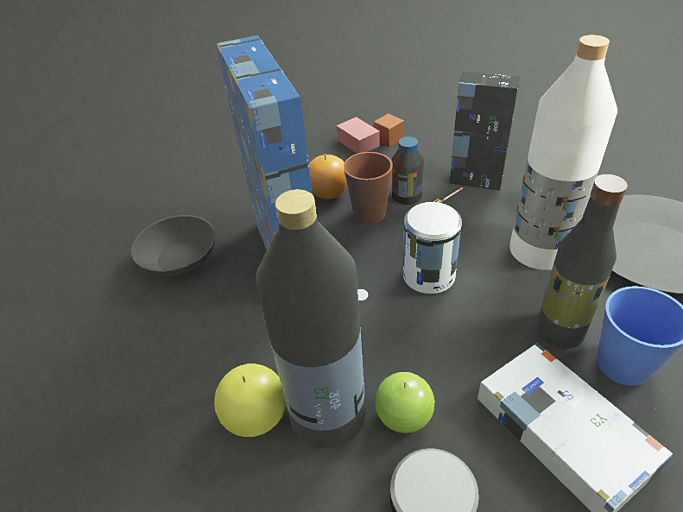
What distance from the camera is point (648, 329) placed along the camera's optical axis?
2.089 feet

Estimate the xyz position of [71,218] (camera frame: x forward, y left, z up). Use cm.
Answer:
(92.8, 46.5, 6.4)

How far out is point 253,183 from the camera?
0.73 metres

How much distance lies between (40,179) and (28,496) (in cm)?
64.6

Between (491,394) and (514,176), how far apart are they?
1.531 feet

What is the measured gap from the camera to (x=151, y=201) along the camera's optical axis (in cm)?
94.9

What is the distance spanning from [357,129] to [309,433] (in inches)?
24.23

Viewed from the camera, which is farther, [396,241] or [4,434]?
[396,241]

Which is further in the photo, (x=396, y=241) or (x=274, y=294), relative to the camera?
(x=396, y=241)

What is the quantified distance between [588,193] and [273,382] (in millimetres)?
459

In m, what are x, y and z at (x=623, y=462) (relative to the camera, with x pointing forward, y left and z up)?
(0.528, -0.277, -0.202)

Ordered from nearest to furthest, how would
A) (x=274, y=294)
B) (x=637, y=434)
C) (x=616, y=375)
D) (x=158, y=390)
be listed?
(x=274, y=294) → (x=637, y=434) → (x=616, y=375) → (x=158, y=390)

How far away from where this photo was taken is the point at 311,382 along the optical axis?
506 mm

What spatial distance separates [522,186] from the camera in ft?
2.38

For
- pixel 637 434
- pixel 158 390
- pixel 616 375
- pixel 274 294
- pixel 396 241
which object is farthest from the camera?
pixel 396 241

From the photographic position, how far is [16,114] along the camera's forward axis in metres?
1.22

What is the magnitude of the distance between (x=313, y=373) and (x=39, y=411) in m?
0.38

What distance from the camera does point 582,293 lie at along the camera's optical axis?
23.70 inches

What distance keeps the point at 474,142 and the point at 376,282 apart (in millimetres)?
288

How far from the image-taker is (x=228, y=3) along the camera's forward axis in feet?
5.49

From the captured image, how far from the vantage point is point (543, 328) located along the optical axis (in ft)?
2.21

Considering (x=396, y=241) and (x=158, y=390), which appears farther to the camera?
(x=396, y=241)

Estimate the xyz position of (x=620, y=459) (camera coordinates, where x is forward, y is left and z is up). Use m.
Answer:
(0.530, -0.274, -0.201)
